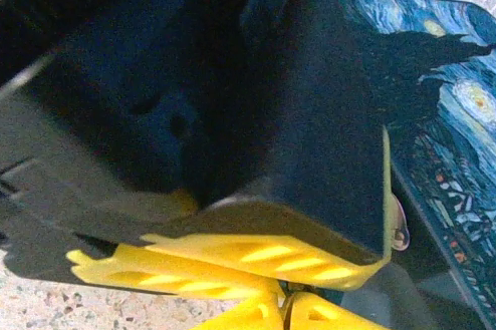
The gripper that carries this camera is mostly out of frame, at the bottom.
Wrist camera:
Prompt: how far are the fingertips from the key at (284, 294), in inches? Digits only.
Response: 0.4

